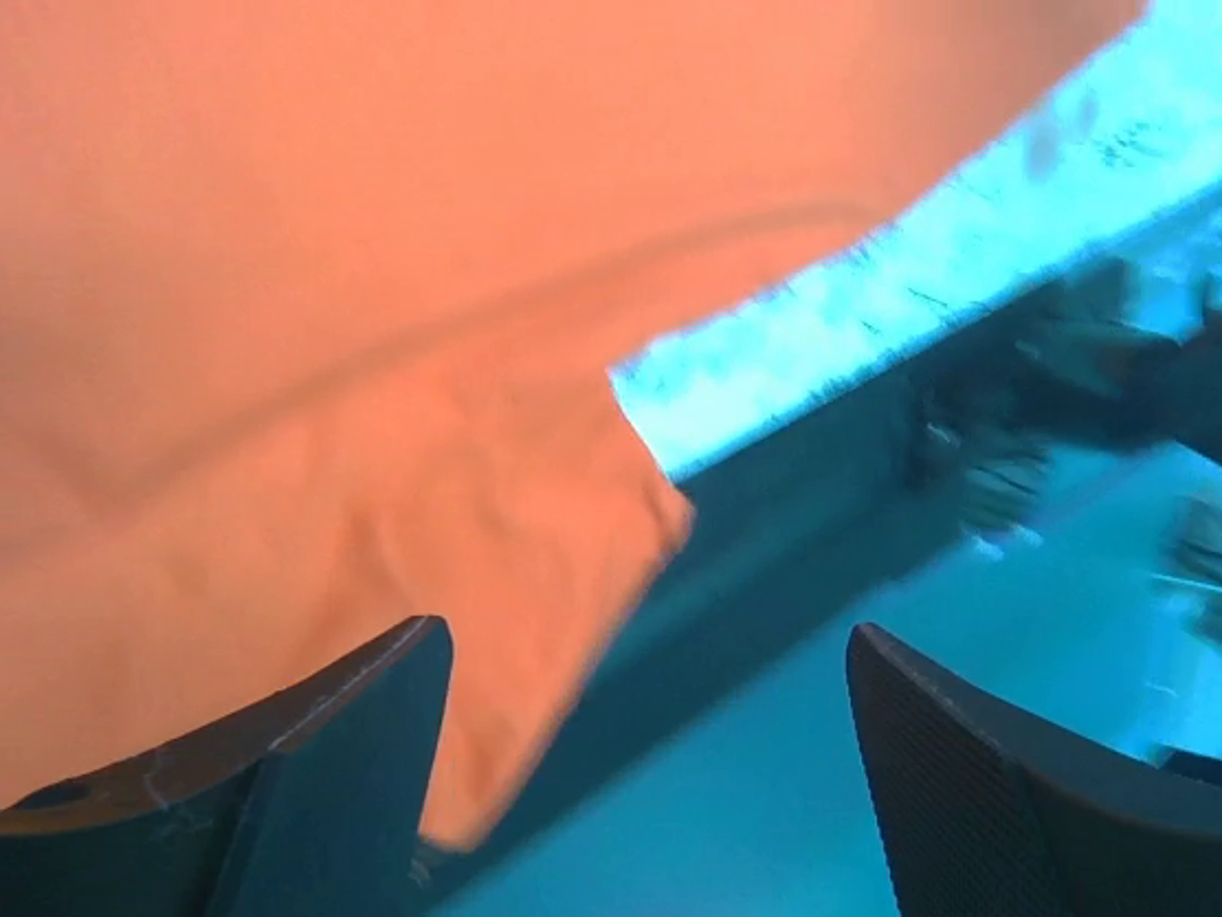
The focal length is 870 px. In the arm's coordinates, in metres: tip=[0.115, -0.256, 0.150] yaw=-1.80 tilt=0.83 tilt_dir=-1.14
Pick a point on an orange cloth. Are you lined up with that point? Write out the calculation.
Orange cloth: at (317, 262)
Where the gripper would land if it went straight down: (333, 454)
Gap right in the picture: about 0.003 m
Gap up in the picture: about 0.052 m
Picture right, in the arm's axes = (cos(yaw), sin(yaw)) = (cos(-1.80), sin(-1.80)) = (-0.227, -0.974)
Picture up, in the arm's axes = (-sin(yaw), cos(yaw)) = (0.974, -0.227)
Move = gap right * picture right + gap up * picture up = 0.003 * (-0.227, -0.974) + 0.052 * (0.974, -0.227) = (0.050, -0.015) m
Goal = tip + move = (0.115, -0.256) + (0.050, -0.015) = (0.165, -0.271) m
Length of the move = sqrt(0.050^2 + (-0.015)^2) = 0.052 m
Lined up (within 0.02 m)? 0.052 >= 0.02, so no
